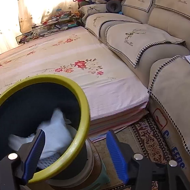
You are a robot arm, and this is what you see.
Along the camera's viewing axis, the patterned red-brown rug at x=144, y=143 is seventy-eight centimetres out.
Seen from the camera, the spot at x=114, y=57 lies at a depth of one hundred seventeen centimetres.
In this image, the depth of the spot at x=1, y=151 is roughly nineteen centimetres.
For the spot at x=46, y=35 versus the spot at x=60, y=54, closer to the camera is the spot at x=60, y=54.
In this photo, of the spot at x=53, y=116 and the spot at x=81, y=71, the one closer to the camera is the spot at x=53, y=116.
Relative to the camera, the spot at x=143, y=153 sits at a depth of seventy-three centimetres.
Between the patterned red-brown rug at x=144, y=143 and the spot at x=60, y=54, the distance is one hundred twenty-two centimetres.
